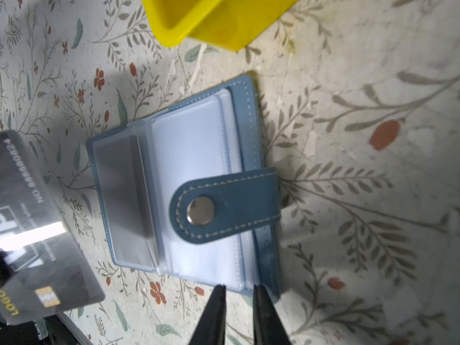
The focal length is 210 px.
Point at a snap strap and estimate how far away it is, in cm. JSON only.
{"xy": [226, 206], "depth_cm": 7.6}
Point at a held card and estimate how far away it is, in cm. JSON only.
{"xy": [28, 206], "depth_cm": 9.3}
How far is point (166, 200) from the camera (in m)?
0.130
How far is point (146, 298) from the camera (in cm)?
17.2
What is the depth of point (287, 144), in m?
0.095
